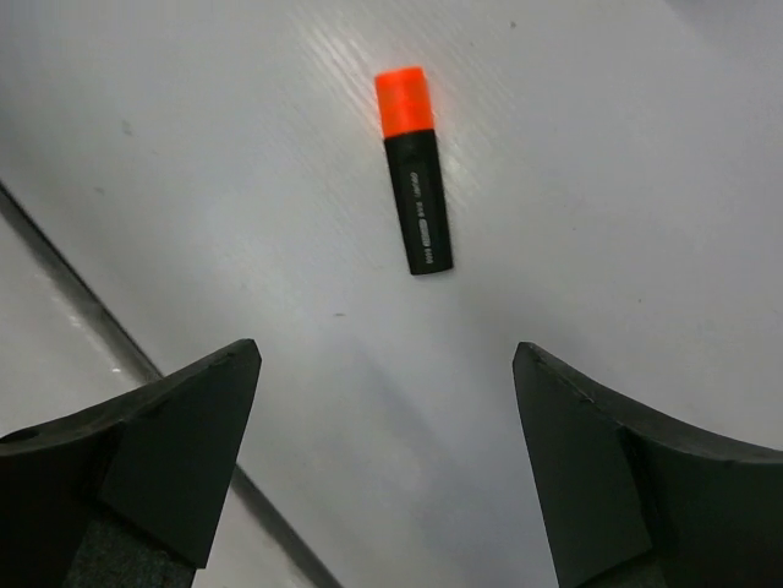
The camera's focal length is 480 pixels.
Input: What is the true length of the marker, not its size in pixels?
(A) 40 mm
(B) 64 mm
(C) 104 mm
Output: C
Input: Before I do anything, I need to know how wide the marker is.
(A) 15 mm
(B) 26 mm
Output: B
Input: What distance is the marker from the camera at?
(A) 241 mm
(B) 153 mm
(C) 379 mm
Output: A
